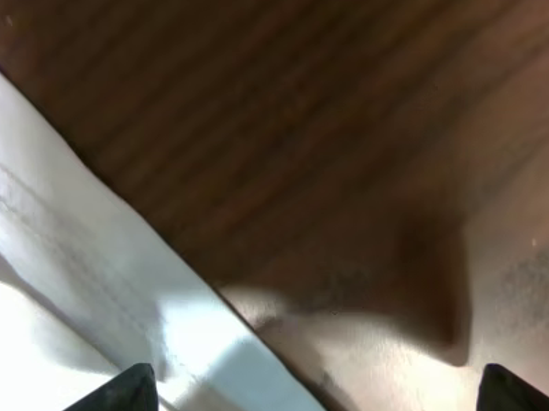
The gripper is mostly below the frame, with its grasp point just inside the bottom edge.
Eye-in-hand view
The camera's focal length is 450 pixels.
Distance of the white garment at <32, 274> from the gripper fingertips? 2.6 inches.
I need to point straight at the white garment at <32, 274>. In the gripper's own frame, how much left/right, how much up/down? Left: 2.3 inches; up: 1.0 inches.
